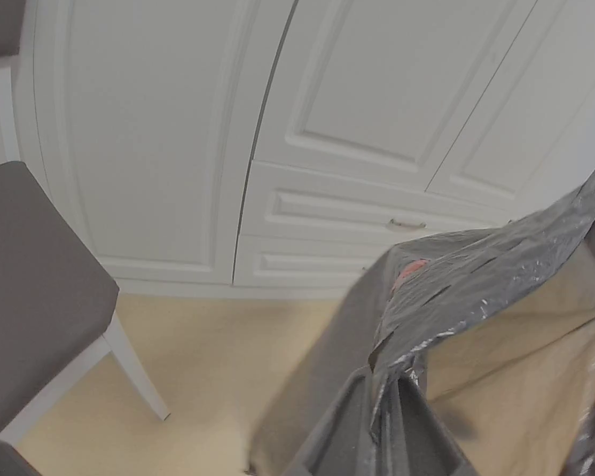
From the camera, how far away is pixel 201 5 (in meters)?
0.318

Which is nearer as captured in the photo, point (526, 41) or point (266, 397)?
point (526, 41)

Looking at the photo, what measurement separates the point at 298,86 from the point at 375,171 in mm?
236

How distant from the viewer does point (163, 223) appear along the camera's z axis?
1.884 feet

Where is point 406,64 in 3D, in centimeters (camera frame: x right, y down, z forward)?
(17.0, -29.9, 39.6)

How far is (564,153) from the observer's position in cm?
54.7

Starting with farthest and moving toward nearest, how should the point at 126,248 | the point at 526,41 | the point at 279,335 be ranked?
the point at 279,335 > the point at 126,248 > the point at 526,41

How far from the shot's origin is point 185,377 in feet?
2.015

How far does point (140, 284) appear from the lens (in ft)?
2.308

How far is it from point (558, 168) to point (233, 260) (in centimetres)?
98.7

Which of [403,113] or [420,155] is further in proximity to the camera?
[420,155]

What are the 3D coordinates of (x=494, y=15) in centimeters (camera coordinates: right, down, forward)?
(32.2, -40.8, 31.9)

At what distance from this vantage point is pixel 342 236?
0.671 m

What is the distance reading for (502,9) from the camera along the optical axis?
0.308 meters

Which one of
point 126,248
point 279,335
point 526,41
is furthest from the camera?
point 279,335

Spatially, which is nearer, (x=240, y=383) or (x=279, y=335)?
(x=240, y=383)

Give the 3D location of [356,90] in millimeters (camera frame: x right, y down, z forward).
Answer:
(89, -250, 426)

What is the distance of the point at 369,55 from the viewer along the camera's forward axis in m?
0.385

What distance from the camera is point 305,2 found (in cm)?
32.6

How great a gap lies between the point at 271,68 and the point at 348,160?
0.222 metres

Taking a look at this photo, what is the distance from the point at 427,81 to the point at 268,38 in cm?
28.4

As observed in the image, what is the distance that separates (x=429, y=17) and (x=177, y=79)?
0.409 meters

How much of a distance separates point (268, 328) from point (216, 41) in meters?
0.662
